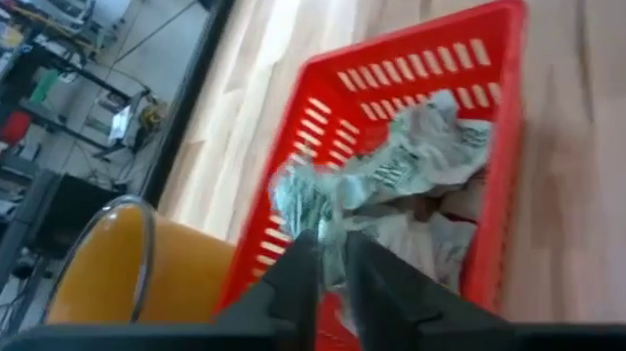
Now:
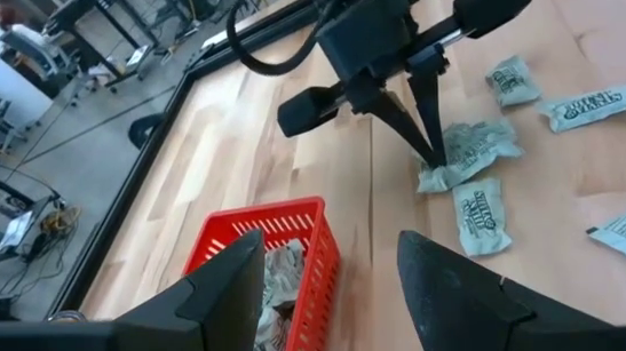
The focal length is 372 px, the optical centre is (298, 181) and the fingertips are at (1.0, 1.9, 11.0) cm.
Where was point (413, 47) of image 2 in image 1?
out of view
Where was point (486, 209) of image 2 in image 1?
out of view
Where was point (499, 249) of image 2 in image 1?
out of view
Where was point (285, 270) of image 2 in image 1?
[432, 138]
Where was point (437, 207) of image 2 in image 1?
out of view
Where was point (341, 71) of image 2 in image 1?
out of view
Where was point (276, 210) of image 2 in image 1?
[414, 40]
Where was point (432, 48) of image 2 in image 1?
out of view
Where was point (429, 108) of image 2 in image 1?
out of view
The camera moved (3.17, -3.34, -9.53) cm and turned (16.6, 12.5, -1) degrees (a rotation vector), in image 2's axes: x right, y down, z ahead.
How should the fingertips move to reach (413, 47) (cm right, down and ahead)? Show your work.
In image 1: out of view, so can't triangulate
Estimated depth ≈ 25.8 cm
Right of the camera = (x - centre x) * depth / focal length = (413 - 298) * 25.8 / 372 = 8.0 cm
Down from the camera = (y - centre y) * depth / focal length = (47 - 181) * 25.8 / 372 = -9.3 cm
Offset = (right, down, depth) - fingertips = (8.0, -9.3, 25.8) - (1.0, 1.9, 11.0) = (7.0, -11.2, 14.8) cm
Between the fingers? no
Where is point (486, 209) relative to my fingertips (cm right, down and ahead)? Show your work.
In image 1: out of view, so can't triangulate
Estimated depth ≈ 24.1 cm
Right of the camera = (x - centre x) * depth / focal length = (486 - 298) * 24.1 / 372 = 12.2 cm
Down from the camera = (y - centre y) * depth / focal length = (209 - 181) * 24.1 / 372 = 1.8 cm
Offset = (right, down, depth) - fingertips = (12.2, 1.8, 24.1) - (1.0, 1.9, 11.0) = (11.2, -0.1, 13.1) cm
Between the fingers? no
